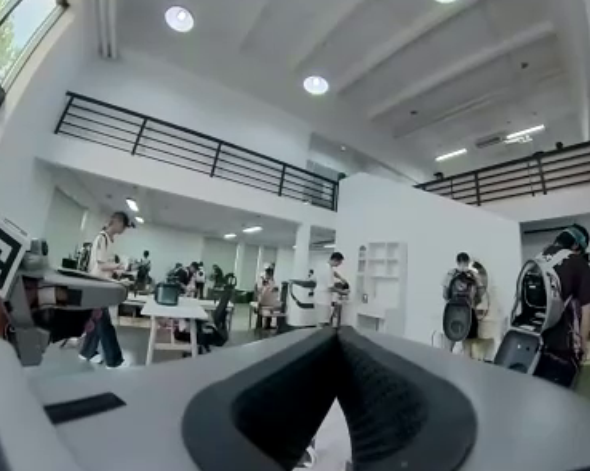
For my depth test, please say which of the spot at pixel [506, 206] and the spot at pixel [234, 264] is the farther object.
the spot at pixel [234, 264]
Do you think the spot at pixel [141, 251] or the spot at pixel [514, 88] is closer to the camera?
the spot at pixel [514, 88]
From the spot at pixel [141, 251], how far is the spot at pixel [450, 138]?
9.32 meters
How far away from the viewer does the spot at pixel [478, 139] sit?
5.74 meters
